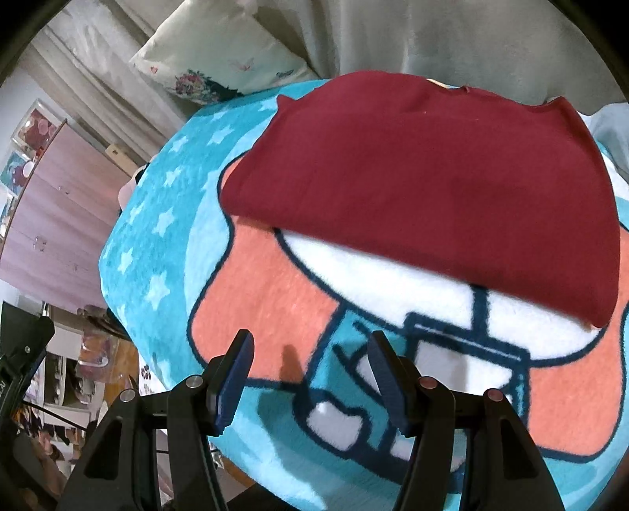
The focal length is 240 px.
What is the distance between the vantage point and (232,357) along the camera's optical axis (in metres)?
0.09

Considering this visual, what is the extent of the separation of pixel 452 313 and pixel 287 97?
0.30 meters

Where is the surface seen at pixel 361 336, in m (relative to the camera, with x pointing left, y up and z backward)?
(-0.035, -0.045, -0.158)

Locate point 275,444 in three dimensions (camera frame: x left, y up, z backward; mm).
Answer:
(27, -130, -146)

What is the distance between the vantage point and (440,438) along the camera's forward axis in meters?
0.05

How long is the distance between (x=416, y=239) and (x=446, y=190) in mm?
41

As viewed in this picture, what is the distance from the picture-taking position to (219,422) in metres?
0.06

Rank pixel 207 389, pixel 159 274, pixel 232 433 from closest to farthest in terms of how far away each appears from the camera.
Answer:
pixel 207 389 < pixel 232 433 < pixel 159 274

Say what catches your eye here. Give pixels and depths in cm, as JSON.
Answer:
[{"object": "folded dark red garment", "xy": [425, 189], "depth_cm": 14.3}, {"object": "turquoise star blanket", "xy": [165, 220], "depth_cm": 31.1}]

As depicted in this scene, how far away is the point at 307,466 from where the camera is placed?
132 millimetres

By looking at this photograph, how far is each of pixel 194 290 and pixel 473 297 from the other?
252 millimetres

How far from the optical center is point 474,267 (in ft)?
0.42

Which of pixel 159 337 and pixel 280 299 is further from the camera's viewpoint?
pixel 159 337

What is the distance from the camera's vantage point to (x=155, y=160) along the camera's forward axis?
1.385 ft

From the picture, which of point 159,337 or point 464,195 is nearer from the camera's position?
point 464,195

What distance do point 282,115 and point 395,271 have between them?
0.21 m

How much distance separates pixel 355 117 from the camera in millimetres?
179

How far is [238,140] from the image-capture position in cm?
31.5
